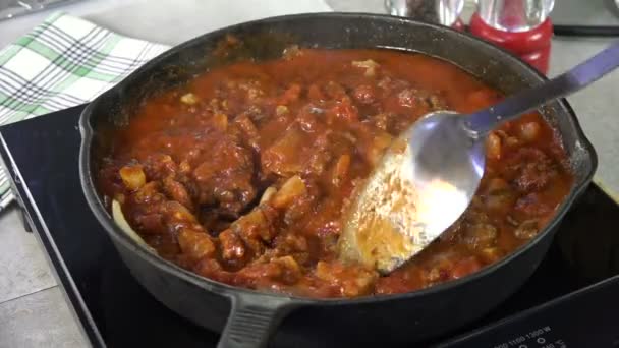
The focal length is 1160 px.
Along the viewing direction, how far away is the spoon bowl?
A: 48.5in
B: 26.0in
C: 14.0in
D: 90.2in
B
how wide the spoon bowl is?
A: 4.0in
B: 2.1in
B
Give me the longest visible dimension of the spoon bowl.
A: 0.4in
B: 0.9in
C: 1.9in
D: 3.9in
D
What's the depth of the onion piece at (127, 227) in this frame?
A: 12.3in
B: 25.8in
B
